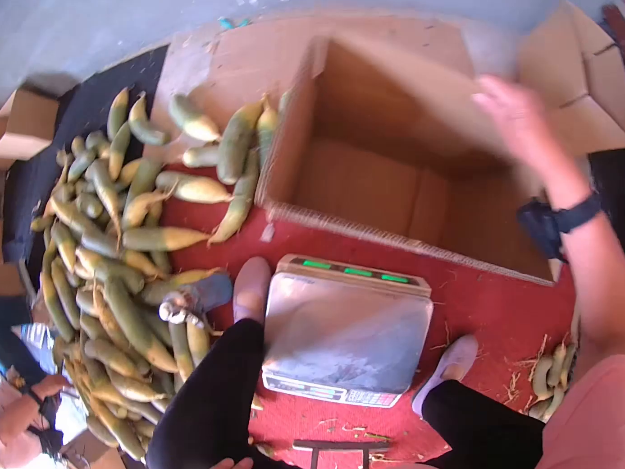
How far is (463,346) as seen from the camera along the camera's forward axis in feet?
1.88

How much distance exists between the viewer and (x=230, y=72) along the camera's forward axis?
0.64 metres

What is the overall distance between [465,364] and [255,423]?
0.60 m

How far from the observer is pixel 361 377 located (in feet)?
1.70

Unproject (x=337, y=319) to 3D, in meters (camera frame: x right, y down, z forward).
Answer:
(0.049, 0.169, 0.533)

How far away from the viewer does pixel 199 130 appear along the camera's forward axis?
611 millimetres

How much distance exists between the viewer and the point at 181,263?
0.66 m

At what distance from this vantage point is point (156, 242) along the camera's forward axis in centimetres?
58.7

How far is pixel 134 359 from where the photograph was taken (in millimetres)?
506

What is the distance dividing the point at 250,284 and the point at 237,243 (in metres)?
0.10

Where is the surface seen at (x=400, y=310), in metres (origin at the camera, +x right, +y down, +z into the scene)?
(0.177, 0.152, 0.520)

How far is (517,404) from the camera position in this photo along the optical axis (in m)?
0.59

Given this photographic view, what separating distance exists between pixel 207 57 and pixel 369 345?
0.87 meters

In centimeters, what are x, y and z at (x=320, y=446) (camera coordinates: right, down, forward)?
(1.5, 61.9, 63.6)

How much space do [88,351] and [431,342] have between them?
3.023 feet

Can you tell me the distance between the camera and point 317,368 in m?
0.53

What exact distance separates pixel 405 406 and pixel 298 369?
0.34 meters

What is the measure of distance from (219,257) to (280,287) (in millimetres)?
203
